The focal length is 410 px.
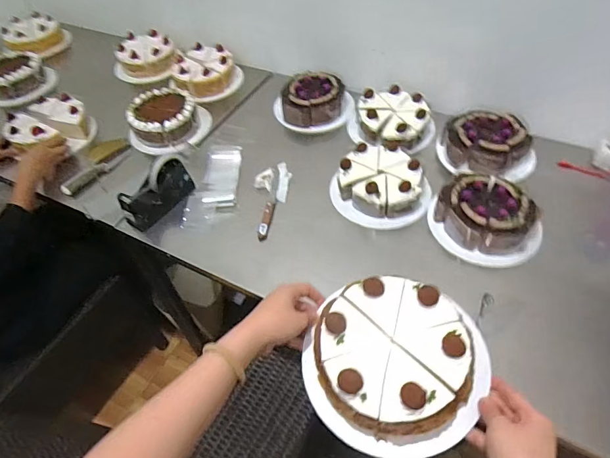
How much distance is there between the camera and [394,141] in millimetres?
877

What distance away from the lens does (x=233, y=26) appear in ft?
3.631

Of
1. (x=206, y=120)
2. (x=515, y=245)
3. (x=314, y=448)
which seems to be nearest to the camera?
(x=515, y=245)

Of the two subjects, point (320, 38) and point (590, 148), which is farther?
point (320, 38)

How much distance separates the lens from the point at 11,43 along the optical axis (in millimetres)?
1208

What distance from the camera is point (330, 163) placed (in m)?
1.020

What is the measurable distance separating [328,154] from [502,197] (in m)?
0.418

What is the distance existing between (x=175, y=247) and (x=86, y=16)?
120.0 centimetres

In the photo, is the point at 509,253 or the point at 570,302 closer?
the point at 509,253

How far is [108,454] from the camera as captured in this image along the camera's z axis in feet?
1.078

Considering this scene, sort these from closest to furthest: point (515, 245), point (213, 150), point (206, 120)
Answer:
point (515, 245), point (213, 150), point (206, 120)

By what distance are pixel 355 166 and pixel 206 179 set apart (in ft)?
1.123

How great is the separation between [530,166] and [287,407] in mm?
739

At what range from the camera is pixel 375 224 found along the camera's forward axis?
2.743ft

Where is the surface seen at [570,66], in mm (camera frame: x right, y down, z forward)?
(546, -334, 841)

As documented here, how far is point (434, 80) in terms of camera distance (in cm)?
98.4

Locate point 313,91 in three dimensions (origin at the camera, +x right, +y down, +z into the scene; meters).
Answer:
(0.020, -0.333, 0.990)

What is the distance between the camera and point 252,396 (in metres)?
0.914

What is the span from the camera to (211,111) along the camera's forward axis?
3.494ft

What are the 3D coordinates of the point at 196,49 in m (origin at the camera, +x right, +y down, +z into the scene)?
(-0.304, -0.504, 1.153)

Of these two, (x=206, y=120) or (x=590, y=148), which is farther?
(x=206, y=120)

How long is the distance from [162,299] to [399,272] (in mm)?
660

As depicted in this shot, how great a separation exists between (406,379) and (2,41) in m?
1.441
